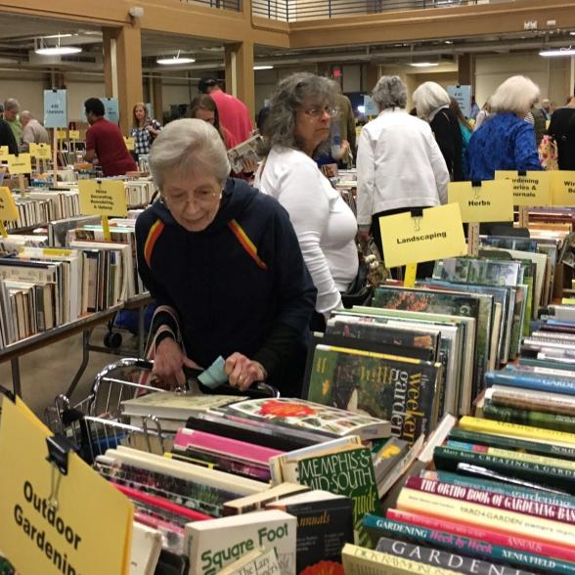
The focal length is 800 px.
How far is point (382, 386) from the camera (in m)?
1.778
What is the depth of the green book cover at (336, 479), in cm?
128.7
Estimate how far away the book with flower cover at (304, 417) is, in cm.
156.0
